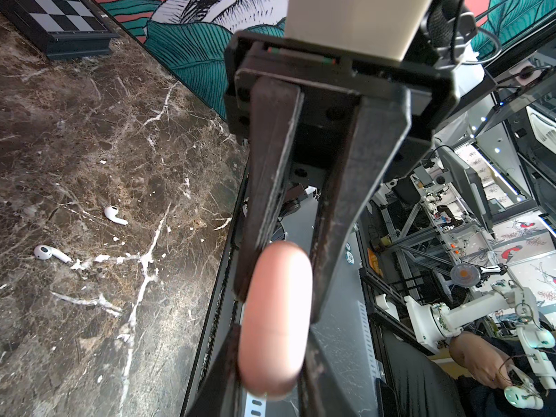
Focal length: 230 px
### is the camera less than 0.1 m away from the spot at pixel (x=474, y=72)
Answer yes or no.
No.

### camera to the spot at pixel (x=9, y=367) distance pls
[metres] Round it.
0.20 m.

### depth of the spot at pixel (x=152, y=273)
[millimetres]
321 mm.

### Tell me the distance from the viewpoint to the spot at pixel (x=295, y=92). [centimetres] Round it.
9 cm.

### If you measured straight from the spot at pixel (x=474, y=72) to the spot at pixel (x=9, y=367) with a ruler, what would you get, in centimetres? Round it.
55 cm.

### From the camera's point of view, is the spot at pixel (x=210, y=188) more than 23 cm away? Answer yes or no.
Yes.

